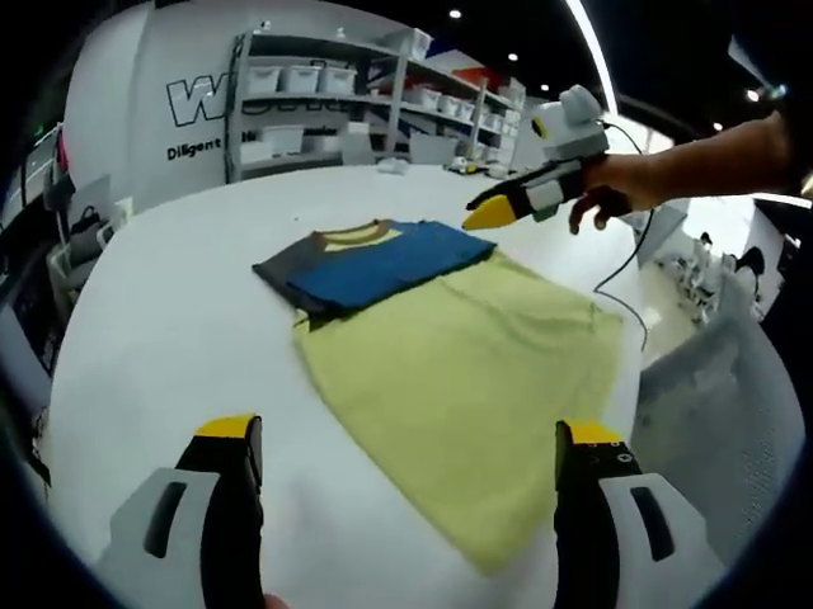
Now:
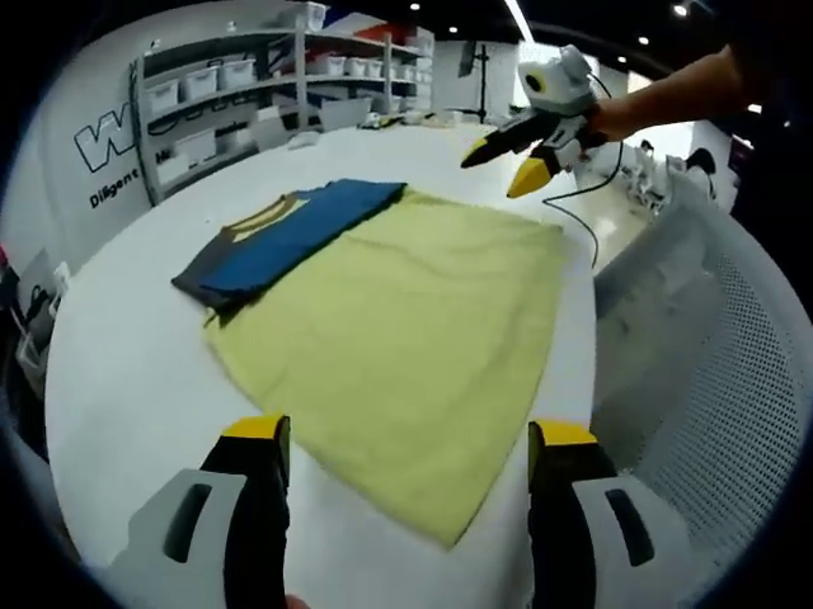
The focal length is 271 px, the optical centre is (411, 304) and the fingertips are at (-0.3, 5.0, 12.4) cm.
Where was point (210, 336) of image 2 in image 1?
[298, 339]
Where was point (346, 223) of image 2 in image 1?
[441, 269]
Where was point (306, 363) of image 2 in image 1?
[395, 392]
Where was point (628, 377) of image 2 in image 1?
[648, 463]
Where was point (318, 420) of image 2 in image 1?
[394, 446]
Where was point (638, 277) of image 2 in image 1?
[674, 378]
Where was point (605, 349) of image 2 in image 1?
[637, 433]
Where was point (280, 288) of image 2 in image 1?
[374, 312]
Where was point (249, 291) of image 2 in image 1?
[346, 307]
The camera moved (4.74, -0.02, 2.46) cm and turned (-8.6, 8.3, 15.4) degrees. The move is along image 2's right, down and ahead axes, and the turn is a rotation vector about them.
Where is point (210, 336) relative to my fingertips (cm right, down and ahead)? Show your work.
Same point in image 1: (298, 339)
Lens distortion: too large to triangulate
Estimated depth ≈ 17.8 cm
Right of the camera ≈ -16.8 cm
Down from the camera ≈ 2.7 cm
Offset = (right, down, depth) - fingertips = (-16.8, 2.7, 17.8) - (-0.3, 5.0, 12.4) = (-16.5, -2.3, 5.4) cm
Between the fingers? no
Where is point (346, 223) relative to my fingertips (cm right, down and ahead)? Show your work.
Same point in image 1: (441, 269)
Lens distortion: too large to triangulate
Estimated depth ≈ 31.2 cm
Right of the camera ≈ -8.0 cm
Down from the camera ≈ -9.8 cm
Offset = (right, down, depth) - fingertips = (-8.0, -9.8, 31.2) - (-0.3, 5.0, 12.4) = (-7.7, -14.8, 18.8) cm
Between the fingers? no
